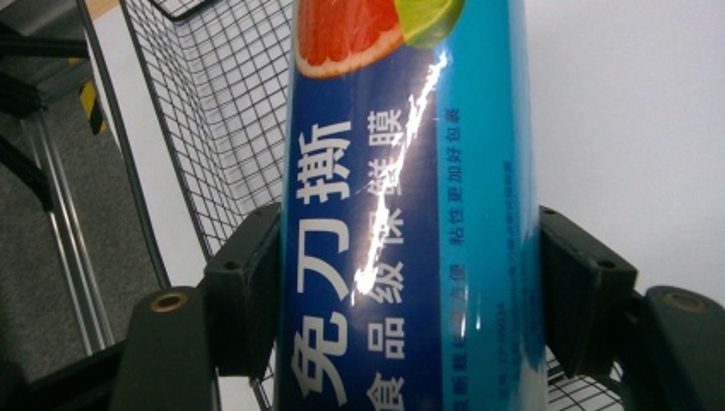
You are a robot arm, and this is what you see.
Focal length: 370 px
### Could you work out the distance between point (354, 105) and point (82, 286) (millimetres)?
1381 mm

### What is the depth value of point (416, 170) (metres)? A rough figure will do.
0.07 m

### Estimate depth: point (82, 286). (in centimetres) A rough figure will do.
112 cm

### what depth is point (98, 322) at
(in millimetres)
1087 mm

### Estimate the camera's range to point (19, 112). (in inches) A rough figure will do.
51 in

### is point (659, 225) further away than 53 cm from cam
no

